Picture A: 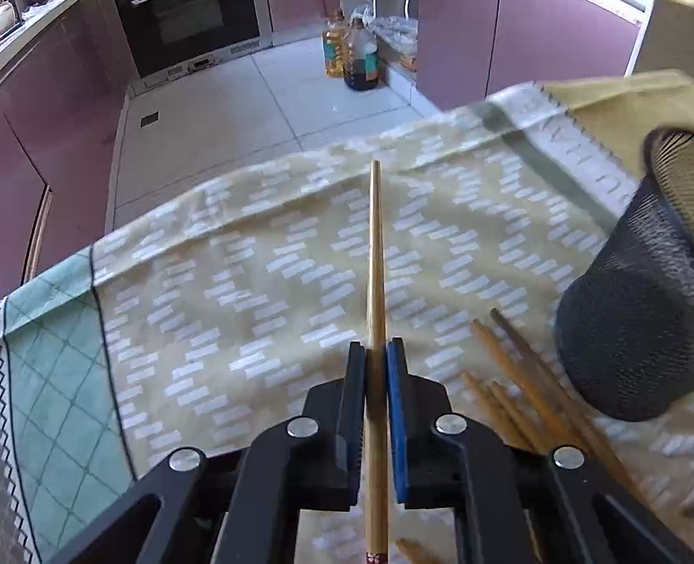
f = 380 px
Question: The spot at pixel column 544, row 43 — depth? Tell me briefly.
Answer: Looks like 66.7cm.

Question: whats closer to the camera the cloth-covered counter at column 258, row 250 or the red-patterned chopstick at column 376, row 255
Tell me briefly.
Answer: It's the red-patterned chopstick.

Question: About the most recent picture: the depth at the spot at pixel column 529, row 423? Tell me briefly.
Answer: The camera is 13.5cm from the spot at pixel column 529, row 423.

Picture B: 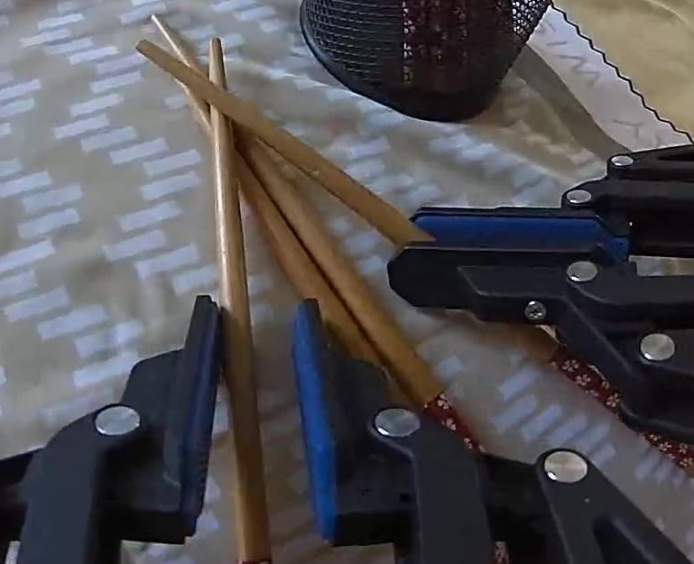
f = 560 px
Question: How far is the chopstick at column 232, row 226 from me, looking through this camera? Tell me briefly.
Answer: About 13.6cm.

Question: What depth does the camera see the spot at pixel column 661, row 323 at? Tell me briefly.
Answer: Around 10.2cm.

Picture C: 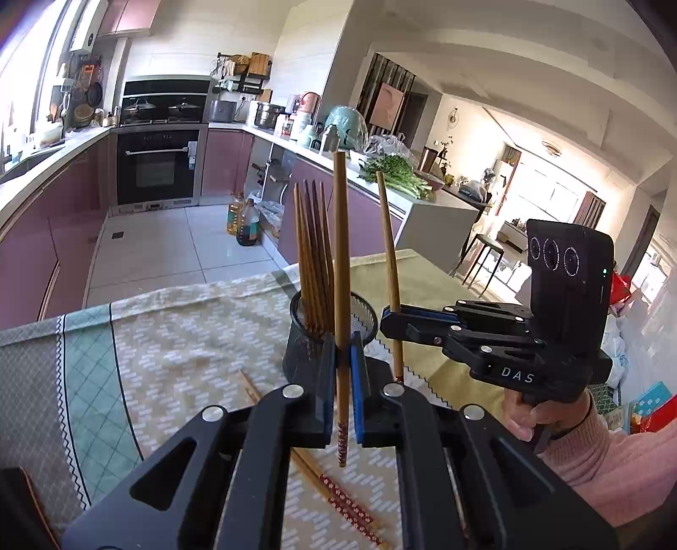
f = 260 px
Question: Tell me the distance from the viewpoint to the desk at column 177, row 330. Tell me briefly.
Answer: Around 27.5cm.

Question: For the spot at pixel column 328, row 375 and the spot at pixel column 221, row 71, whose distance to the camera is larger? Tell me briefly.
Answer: The spot at pixel column 221, row 71 sits farther back.

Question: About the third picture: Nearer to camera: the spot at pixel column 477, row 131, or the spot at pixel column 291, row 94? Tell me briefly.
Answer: The spot at pixel column 291, row 94.

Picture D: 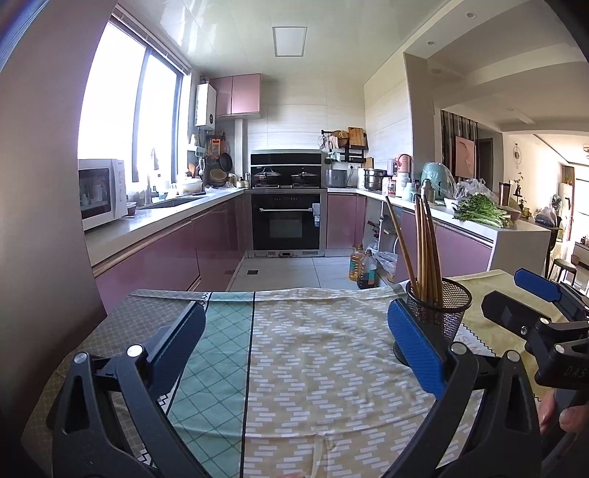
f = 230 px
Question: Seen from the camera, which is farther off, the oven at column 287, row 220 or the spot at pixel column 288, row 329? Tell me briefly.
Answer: The oven at column 287, row 220 is further.

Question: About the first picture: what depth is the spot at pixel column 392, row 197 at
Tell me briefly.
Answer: Depth: 20.3cm.

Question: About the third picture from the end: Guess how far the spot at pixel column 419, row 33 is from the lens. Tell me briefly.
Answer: 15.2cm or so.

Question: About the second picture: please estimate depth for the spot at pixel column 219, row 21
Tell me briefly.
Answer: Estimated at 17.0cm.

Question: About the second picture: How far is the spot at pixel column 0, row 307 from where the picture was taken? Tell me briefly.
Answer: 11.3cm or so.

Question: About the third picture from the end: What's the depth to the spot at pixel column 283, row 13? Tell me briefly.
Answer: About 18.2cm from the camera.

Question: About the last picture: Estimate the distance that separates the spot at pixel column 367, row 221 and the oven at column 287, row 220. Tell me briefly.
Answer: They're about 86.3cm apart.

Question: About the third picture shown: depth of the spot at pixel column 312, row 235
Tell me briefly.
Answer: 26.6cm from the camera.

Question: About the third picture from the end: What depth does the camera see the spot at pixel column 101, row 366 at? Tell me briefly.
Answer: Roughly 11.6cm from the viewpoint.

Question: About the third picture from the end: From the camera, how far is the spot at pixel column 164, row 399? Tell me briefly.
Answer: Maybe 8.8cm.

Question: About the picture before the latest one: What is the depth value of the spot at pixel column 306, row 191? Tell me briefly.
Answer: Roughly 26.9cm from the viewpoint.

